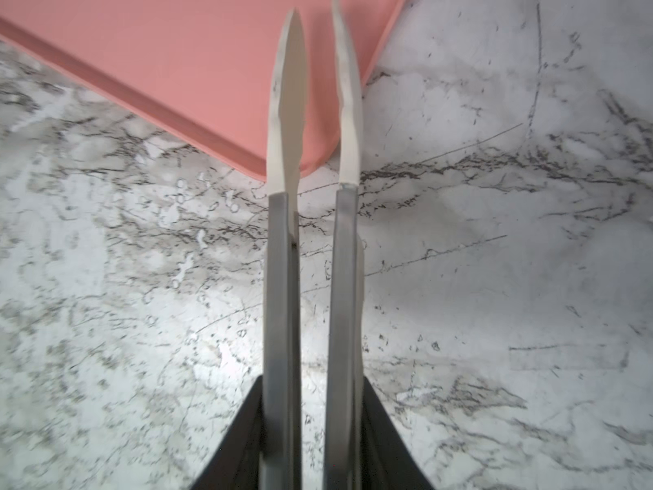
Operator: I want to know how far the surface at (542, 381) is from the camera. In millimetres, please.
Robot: About 154mm.
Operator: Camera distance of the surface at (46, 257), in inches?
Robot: About 6.4in.
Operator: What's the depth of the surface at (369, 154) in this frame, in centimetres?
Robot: About 14.9cm.
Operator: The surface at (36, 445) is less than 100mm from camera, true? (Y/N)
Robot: N.
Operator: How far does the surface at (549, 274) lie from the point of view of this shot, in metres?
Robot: About 0.149m.
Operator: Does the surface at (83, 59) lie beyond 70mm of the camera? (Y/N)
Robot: Y.
